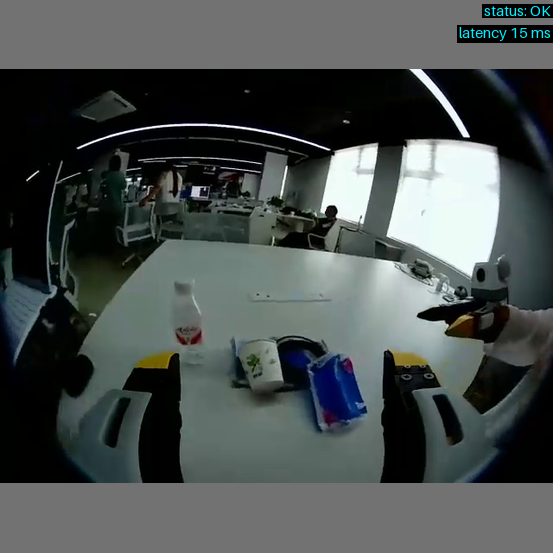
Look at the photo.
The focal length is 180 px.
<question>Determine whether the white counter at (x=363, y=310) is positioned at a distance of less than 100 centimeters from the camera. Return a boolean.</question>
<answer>True</answer>
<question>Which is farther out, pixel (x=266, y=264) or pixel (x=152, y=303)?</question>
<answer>Pixel (x=266, y=264)</answer>
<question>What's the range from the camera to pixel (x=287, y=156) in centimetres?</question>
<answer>About 512.6 centimeters</answer>
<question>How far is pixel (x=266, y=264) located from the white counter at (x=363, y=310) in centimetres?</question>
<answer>About 46.8 centimeters</answer>
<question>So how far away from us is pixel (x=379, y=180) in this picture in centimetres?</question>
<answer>About 262.7 centimeters</answer>
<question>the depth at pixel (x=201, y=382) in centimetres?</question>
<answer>About 26.1 centimeters</answer>
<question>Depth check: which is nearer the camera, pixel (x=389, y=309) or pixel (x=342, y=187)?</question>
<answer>Pixel (x=389, y=309)</answer>
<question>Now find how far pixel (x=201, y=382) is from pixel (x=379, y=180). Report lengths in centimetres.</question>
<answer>About 357.2 centimeters</answer>
